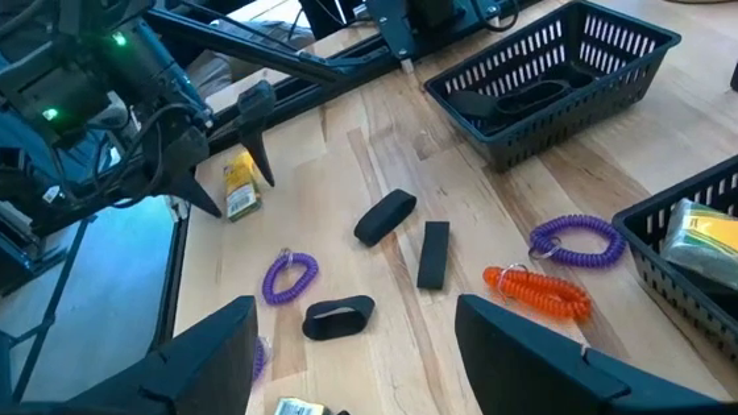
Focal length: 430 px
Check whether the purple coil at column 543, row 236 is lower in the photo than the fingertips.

No.

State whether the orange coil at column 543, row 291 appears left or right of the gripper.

Right.

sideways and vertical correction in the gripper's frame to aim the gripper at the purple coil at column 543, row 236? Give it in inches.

Right by 5.7 in / down by 2.0 in.

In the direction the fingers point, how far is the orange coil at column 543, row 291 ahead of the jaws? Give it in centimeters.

15.2 cm.

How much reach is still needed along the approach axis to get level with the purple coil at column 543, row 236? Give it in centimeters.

18.7 cm.

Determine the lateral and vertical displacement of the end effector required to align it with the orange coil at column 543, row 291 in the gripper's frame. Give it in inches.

Right by 5.2 in / down by 3.0 in.

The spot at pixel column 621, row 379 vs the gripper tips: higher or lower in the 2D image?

Lower.

